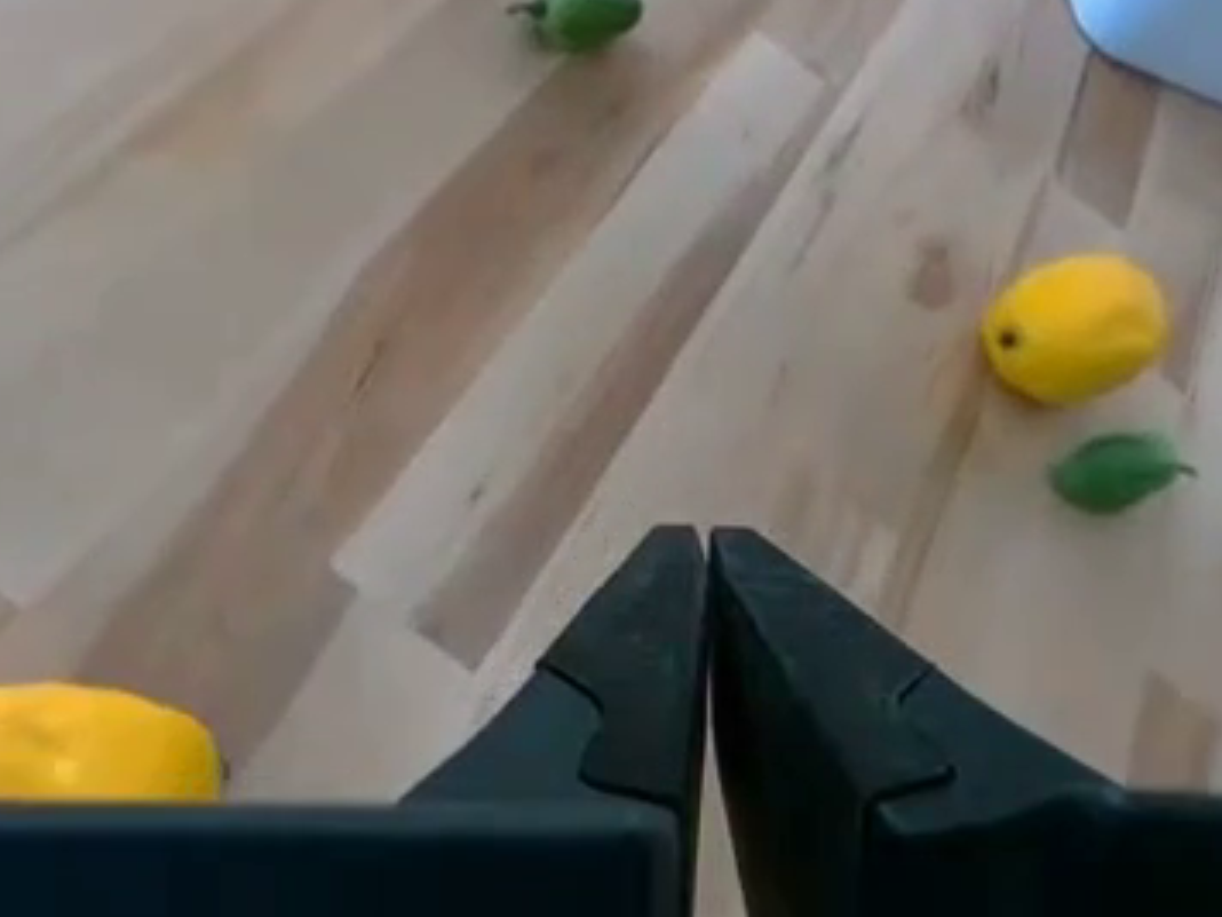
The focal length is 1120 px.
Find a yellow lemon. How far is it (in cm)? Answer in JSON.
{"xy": [1072, 331], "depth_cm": 36.2}
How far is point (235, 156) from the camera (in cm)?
31.0
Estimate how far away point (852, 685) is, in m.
0.071
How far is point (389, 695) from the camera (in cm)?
25.8
